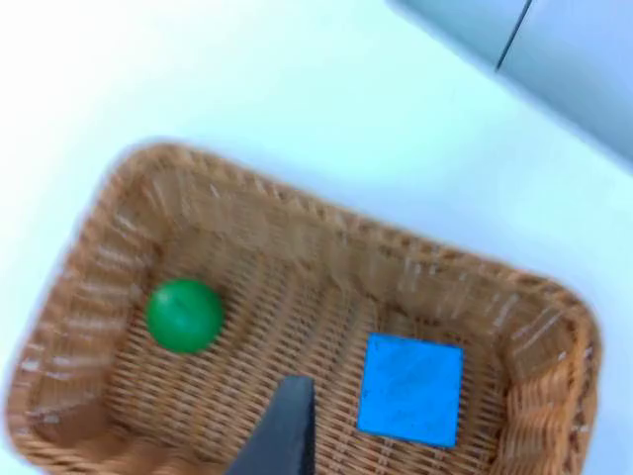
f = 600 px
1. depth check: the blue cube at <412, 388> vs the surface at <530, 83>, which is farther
the surface at <530, 83>
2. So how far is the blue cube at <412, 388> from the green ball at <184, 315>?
12.9 cm
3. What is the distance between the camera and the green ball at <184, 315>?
33.4 cm
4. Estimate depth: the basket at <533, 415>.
33.4 cm
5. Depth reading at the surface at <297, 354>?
36.4 cm
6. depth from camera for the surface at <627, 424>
36.5 cm
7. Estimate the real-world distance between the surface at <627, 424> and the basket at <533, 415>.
7.6 cm
